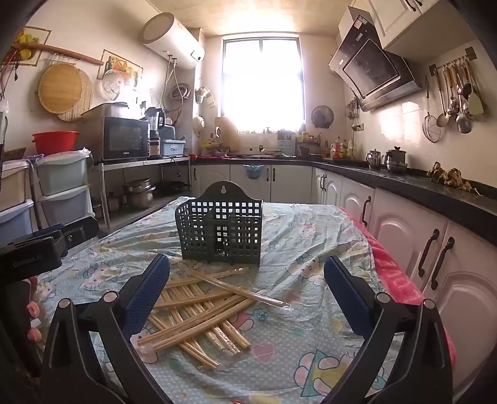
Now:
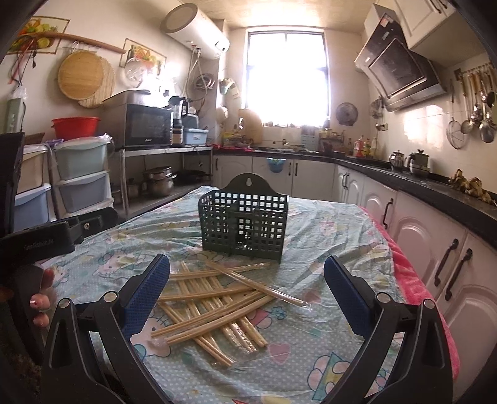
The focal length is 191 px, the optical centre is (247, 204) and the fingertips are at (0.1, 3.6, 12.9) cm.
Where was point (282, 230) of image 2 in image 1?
[258, 235]
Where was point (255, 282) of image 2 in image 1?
[235, 287]
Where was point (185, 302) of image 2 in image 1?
[168, 310]
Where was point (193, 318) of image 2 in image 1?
[177, 324]
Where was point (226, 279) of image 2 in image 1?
[207, 285]
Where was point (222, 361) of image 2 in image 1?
[207, 364]
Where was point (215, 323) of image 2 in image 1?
[199, 328]
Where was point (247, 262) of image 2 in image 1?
[227, 268]
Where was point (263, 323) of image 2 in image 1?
[245, 326]
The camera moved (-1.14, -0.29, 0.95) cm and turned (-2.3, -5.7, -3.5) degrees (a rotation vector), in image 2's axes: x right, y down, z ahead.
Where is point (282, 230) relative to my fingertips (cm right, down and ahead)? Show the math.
Same point in image 1: (258, 235)
Lens distortion: small
Without the rotation = (258, 235) rotated by (2.3, 5.7, 3.5) degrees = (275, 229)
Disparity in x = 275 - 282 = -7 px, too small to triangulate
Depth by eye ≈ 35.1 cm
Right of the camera ≈ 6.6 cm
Down from the camera ≈ 4.9 cm
From the fingertips = (right, down, depth) - fingertips = (6.6, 4.9, 35.1) - (0.1, 3.6, 12.9) = (6.5, 1.3, 22.2) cm
Is that point where the fingertips would close? no
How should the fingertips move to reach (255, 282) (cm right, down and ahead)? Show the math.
Same point in image 1: (235, 287)
Lens distortion: small
Without the rotation = (235, 287) rotated by (2.3, 5.7, 3.5) degrees = (249, 278)
Disparity in x = 249 - 255 = -6 px, too small to triangulate
Depth by eye ≈ 28.9 cm
Right of the camera ≈ 1.4 cm
Down from the camera ≈ 12.6 cm
From the fingertips = (right, down, depth) - fingertips = (1.4, 12.6, 28.9) - (0.1, 3.6, 12.9) = (1.3, 9.0, 16.0) cm
Is that point where the fingertips would close? no
